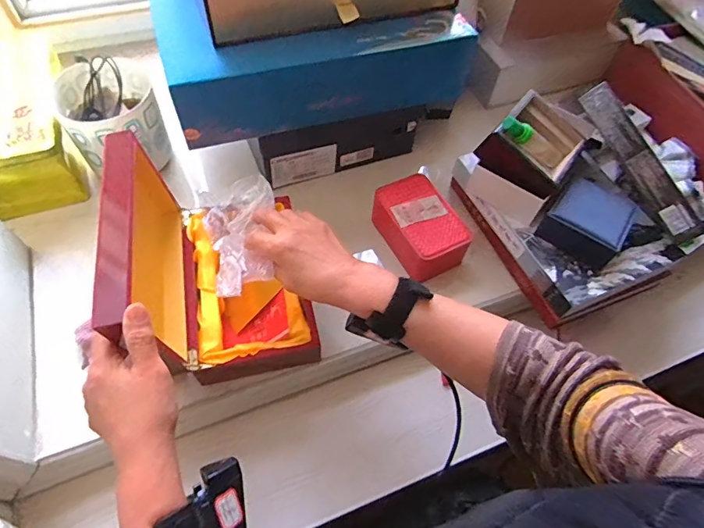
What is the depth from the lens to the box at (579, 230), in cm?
54.5
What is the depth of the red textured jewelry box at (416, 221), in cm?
59.9
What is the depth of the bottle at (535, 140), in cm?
55.1
